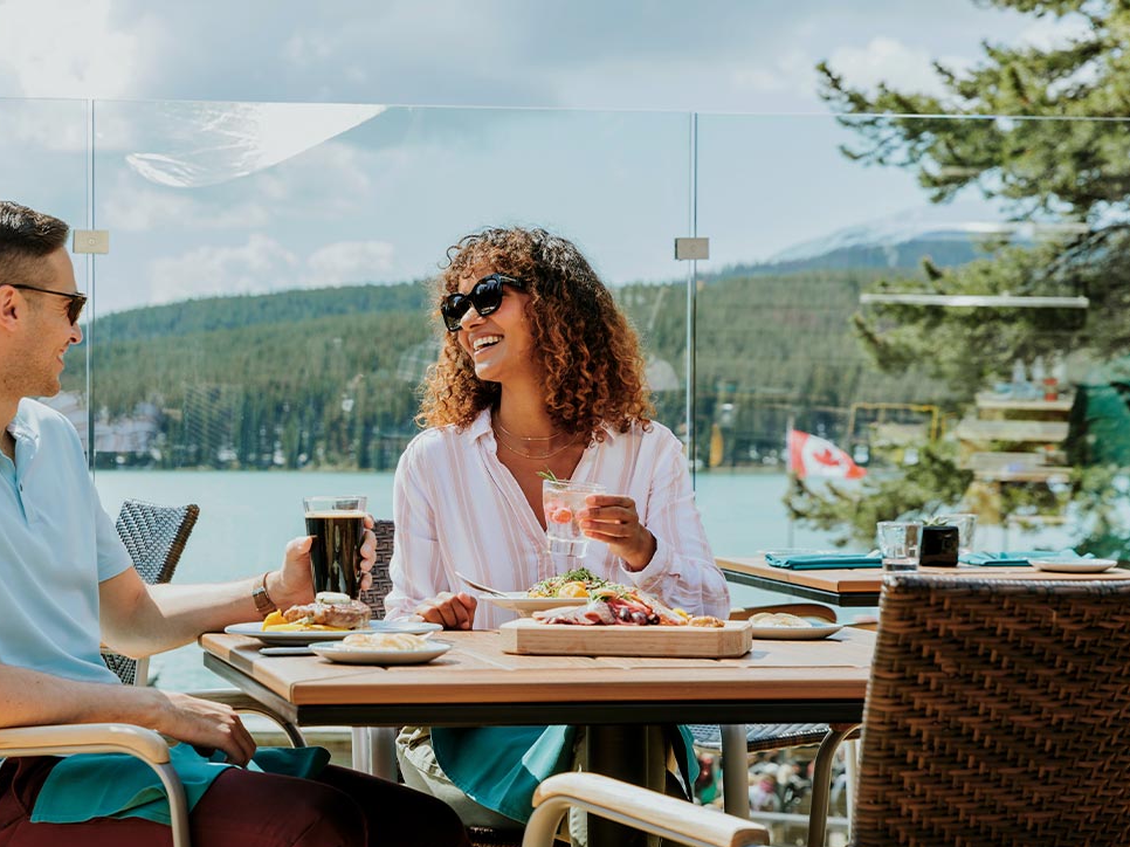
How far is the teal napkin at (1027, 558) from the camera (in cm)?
441.8
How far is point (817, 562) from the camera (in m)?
4.344
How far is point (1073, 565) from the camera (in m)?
4.215
